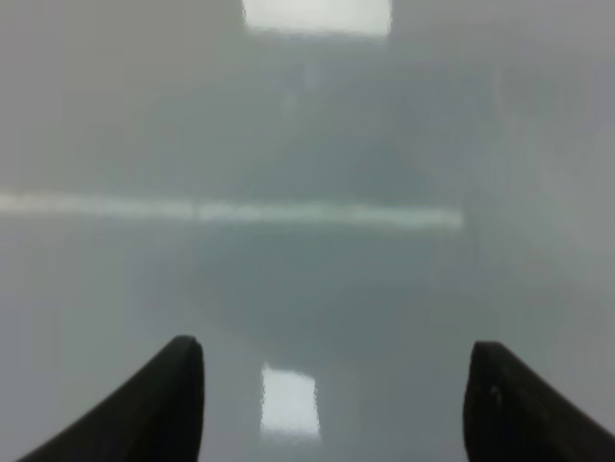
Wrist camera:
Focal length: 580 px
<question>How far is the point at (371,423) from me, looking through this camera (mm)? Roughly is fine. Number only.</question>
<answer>236</answer>
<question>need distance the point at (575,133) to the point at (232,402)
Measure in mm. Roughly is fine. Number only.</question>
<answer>169</answer>
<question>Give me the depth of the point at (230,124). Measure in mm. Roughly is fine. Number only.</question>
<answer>224</answer>
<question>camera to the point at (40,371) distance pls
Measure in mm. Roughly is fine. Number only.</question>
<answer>237</answer>
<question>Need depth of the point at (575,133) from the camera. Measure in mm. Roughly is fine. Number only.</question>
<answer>221</answer>
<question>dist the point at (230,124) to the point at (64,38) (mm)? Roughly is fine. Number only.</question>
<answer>69</answer>
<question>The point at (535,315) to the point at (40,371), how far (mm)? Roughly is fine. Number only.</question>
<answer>197</answer>
